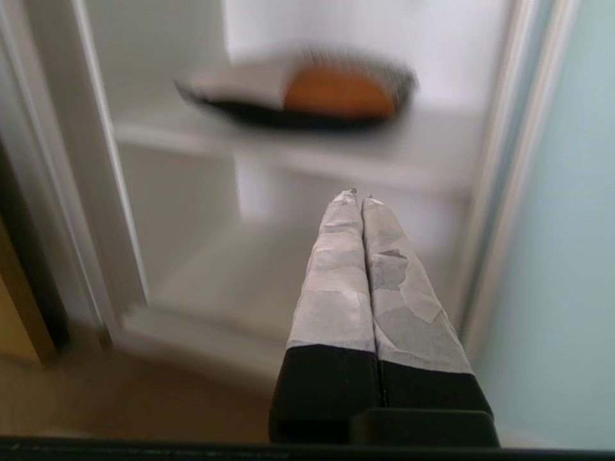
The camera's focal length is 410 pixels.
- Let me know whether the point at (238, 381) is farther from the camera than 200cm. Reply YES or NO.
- NO
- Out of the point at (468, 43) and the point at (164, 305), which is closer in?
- the point at (468, 43)
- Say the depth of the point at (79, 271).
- roughly 91.5cm
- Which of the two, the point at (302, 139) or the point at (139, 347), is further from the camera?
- the point at (139, 347)
